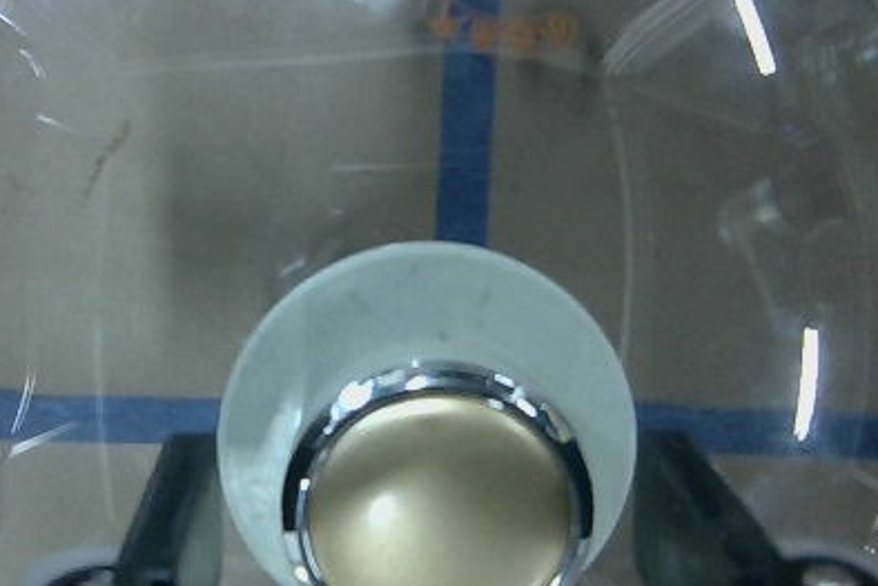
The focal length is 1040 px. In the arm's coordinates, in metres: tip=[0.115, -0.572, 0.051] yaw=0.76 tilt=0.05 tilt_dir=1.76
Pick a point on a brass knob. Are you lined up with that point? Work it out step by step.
Brass knob: pixel (444, 509)
Where the gripper would land: (429, 489)
Gap right in the image ~ 0.001 m
Gap up in the image ~ 0.005 m
Image right, in the arm's axes = (cos(yaw), sin(yaw)) = (cos(0.76), sin(0.76)) = (0.725, 0.689)
Image up, in the arm's axes = (-sin(yaw), cos(yaw)) = (-0.689, 0.725)
Move = gap right * image right + gap up * image up = 0.001 * (0.725, 0.689) + 0.005 * (-0.689, 0.725) = (-0.003, 0.004) m
New position = tip + move = (0.115, -0.572) + (-0.003, 0.004) = (0.112, -0.568) m
Distance to move = sqrt((-0.003)**2 + 0.004**2) = 0.005 m
Lined up (within 0.02 m)? 0.005 < 0.02, so yes
